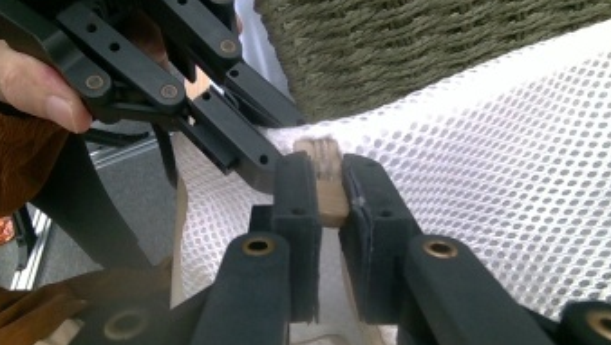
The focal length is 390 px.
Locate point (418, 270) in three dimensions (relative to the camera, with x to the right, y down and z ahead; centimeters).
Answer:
(1.9, 1.6, 6.6)

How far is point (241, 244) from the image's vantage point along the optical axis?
0.228 feet

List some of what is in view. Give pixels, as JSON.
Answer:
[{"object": "tan edge strip", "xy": [324, 183]}]

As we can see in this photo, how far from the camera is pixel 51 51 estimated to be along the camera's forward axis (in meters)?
0.119

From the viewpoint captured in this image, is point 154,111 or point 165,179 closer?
point 154,111

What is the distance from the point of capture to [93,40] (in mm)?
125

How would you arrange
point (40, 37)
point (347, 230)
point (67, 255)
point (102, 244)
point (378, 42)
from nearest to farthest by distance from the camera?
point (347, 230), point (40, 37), point (378, 42), point (102, 244), point (67, 255)

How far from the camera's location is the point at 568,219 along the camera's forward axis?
4.68 inches

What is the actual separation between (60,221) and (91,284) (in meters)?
0.081

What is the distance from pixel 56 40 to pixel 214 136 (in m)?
0.058

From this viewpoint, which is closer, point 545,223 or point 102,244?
point 545,223

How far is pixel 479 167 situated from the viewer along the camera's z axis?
11.7 cm

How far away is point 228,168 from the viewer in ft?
0.434

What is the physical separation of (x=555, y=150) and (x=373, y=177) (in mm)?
69

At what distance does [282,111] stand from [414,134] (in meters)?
0.049

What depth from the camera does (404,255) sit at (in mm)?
76

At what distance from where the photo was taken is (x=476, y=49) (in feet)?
0.646

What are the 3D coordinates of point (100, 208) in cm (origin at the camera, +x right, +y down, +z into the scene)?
(-23.0, 4.1, 43.1)
